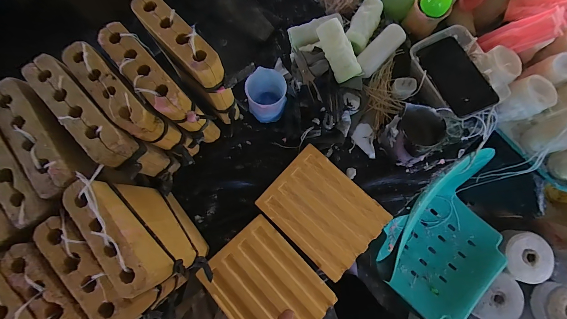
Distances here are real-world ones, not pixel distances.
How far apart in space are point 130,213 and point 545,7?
800mm

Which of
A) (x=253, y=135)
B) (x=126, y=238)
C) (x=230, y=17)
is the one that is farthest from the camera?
(x=230, y=17)

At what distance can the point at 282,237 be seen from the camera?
0.503 m

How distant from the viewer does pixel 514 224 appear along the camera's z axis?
44.17 inches

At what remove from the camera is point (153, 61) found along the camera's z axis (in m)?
0.387

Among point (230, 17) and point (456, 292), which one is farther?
point (456, 292)

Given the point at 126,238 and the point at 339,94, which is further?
the point at 339,94

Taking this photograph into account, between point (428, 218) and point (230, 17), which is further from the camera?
point (428, 218)

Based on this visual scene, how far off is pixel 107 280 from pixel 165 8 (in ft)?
1.243

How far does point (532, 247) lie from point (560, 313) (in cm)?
24.4

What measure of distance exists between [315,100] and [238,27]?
0.261m

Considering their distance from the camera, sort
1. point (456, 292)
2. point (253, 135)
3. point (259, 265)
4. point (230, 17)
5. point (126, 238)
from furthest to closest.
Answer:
point (456, 292) > point (230, 17) > point (253, 135) > point (259, 265) > point (126, 238)

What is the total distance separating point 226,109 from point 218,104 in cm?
1.9

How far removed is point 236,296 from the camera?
1.565ft

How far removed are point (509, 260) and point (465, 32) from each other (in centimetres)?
101.7

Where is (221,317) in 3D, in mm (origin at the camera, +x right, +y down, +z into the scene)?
(-111, 281, 479)

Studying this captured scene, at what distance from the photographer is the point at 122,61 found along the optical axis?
0.386m

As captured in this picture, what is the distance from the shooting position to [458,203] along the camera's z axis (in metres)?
0.845

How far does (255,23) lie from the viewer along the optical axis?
0.616 meters

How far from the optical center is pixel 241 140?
567 mm

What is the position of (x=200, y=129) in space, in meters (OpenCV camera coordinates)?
(-0.149, -0.053, 0.485)

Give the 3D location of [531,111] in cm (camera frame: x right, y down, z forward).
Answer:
(47.2, -9.1, 51.3)

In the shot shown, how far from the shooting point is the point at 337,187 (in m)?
0.510
